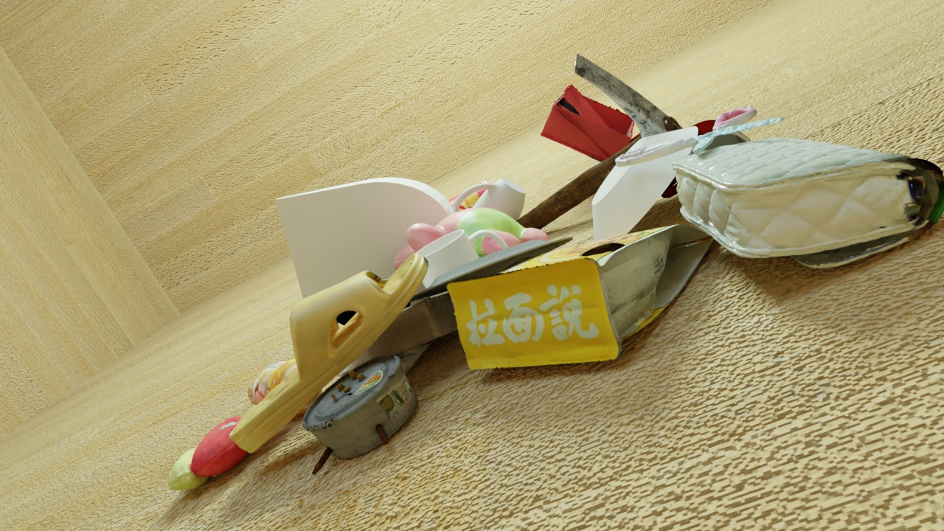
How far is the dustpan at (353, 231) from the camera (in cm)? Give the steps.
Endpoints: (288, 248), (452, 208)
True size ≈ 26.2 cm
Apparent size = √((452 - 288)² + (248 - 208)²) = 169 px
Focal length ≈ 680 px
Distance = focal length · true size / apparent size = 680 · 26.2 / 169 = 105.4 cm
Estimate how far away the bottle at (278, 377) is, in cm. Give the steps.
Endpoints: (251, 403), (308, 403)
True size ≈ 6.8 cm
Apparent size = 308 - 251 = 57 px
Distance = focal length · true size / apparent size = 680 · 6.8 / 57 = 81.1 cm
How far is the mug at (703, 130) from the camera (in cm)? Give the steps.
Endpoints: (661, 196), (735, 137)
True size ≈ 10.5 cm
Apparent size = √((735 - 661)² + (196 - 137)²) = 95 px
Distance = focal length · true size / apparent size = 680 · 10.5 / 95 = 75.2 cm
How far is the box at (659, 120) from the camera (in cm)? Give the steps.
Endpoints: (575, 61), (754, 116)
True size ≈ 29.1 cm
Apparent size = √((754 - 575)² + (116 - 61)²) = 187 px
Distance = focal length · true size / apparent size = 680 · 29.1 / 187 = 105.8 cm
